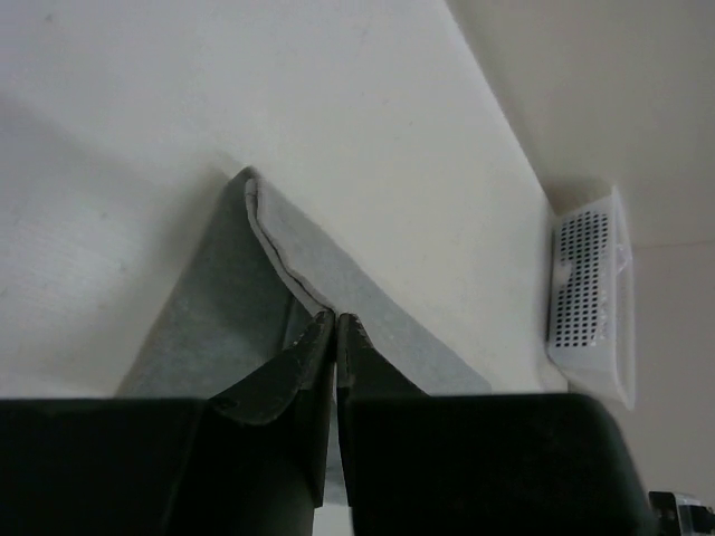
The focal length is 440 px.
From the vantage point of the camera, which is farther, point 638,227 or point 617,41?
point 638,227

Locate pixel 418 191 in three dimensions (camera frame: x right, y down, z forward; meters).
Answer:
(0.067, -0.080, 0.424)

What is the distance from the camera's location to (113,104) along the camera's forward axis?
20.5cm

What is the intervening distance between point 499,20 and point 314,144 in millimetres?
393

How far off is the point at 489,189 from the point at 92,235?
48.8cm

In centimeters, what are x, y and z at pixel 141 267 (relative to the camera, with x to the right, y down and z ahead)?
(-10.1, -0.3, 21.0)

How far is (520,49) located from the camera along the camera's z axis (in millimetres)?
577

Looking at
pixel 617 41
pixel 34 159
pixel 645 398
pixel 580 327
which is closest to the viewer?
pixel 34 159

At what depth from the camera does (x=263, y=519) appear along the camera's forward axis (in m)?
0.06

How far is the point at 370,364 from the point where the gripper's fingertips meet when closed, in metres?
0.06

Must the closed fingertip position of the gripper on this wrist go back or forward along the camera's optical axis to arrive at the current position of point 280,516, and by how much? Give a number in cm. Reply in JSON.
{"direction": "back", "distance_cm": 8.0}

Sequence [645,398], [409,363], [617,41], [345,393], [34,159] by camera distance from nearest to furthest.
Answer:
[345,393] → [34,159] → [409,363] → [617,41] → [645,398]

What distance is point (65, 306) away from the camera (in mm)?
184

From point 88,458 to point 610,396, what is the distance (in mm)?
900

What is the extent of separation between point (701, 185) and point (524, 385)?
0.45 m

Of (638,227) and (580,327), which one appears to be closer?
(580,327)

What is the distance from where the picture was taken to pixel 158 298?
21.6 cm

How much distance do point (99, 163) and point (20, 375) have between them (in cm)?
9.7

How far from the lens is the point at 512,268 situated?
0.61 m

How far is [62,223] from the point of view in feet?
0.61

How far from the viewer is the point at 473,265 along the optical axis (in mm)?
511

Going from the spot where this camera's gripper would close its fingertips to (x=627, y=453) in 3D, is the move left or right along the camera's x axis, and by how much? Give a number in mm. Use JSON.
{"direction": "right", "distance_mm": 25}

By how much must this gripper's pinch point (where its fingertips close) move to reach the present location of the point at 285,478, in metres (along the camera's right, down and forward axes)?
(-0.004, 0.012, -0.088)

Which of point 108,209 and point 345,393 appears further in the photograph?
point 108,209

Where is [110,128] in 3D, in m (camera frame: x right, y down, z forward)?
(-0.113, -0.068, 0.203)

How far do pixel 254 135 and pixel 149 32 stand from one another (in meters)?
0.08

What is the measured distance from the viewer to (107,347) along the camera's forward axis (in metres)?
0.20
